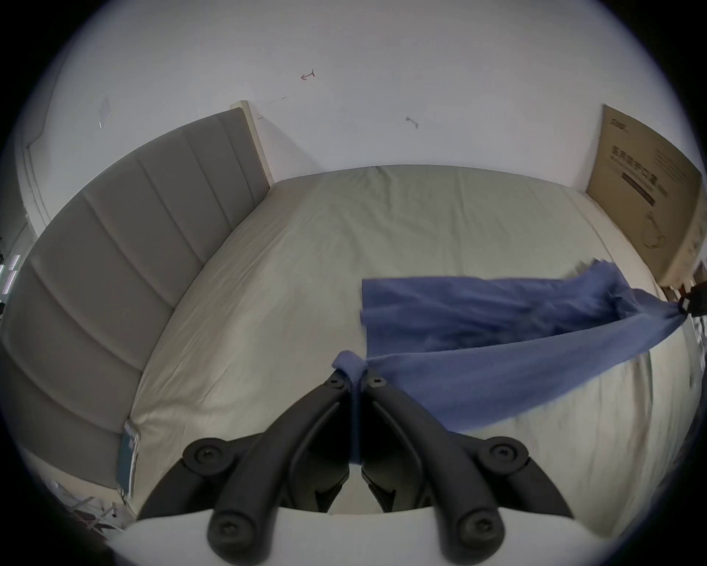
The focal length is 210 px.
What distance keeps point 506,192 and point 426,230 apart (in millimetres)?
362

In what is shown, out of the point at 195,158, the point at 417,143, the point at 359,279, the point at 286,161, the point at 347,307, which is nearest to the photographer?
the point at 347,307

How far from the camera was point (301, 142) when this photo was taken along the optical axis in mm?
662

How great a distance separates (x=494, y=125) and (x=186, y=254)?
1.04 m

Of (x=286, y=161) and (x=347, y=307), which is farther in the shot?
(x=286, y=161)

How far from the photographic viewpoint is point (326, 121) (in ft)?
1.95

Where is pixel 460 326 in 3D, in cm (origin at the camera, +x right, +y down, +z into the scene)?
(13.9, 5.6, 24.7)

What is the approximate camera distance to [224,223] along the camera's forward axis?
0.52 meters

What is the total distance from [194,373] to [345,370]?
1.040 feet

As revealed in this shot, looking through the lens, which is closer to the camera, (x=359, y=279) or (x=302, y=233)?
(x=359, y=279)

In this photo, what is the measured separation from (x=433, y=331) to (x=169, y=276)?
53.8 cm

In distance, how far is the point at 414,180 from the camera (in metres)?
0.57

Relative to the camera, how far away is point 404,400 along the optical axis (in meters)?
0.07

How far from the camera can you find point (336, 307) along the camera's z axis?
0.31 meters

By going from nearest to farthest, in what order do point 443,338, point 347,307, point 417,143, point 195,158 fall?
point 443,338, point 347,307, point 195,158, point 417,143

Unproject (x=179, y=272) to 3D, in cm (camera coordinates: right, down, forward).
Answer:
(-41.3, -2.6, 38.5)

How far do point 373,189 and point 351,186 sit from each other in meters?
0.08

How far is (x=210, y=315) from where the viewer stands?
1.107ft

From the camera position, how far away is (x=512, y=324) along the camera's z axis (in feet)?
0.75

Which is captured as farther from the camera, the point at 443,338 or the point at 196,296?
the point at 196,296

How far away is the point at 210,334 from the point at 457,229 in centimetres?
51.5

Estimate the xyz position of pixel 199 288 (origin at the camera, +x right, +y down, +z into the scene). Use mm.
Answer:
(-357, 10, 401)

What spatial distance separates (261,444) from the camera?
4.8 cm
